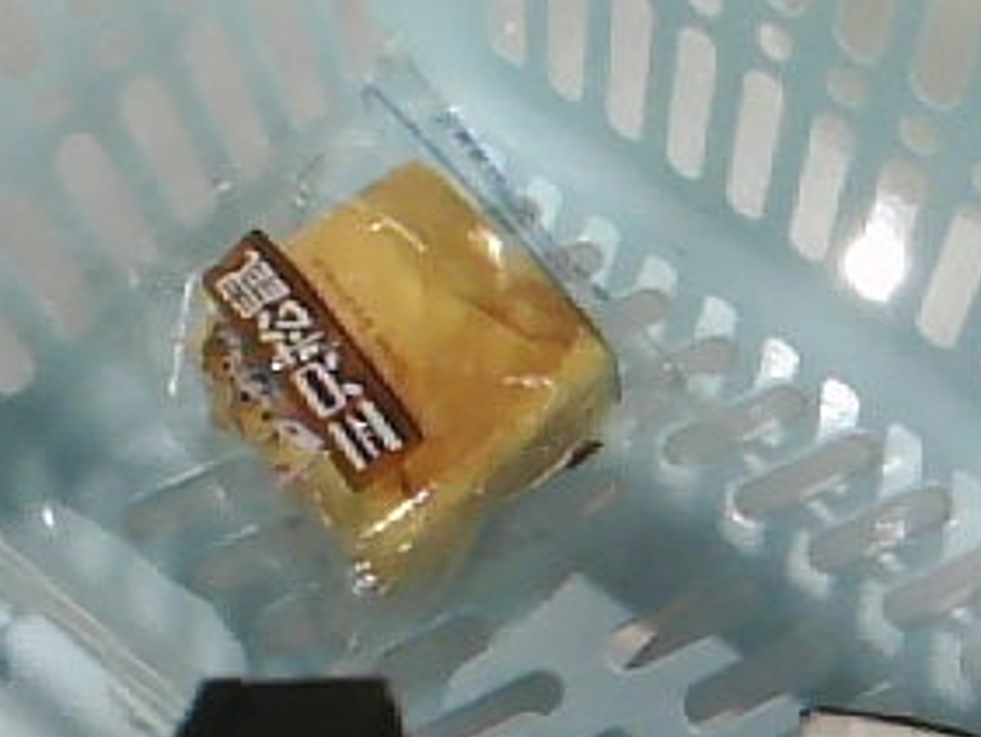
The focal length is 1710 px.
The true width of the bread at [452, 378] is 7 cm.
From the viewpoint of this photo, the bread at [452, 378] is 37 cm away.
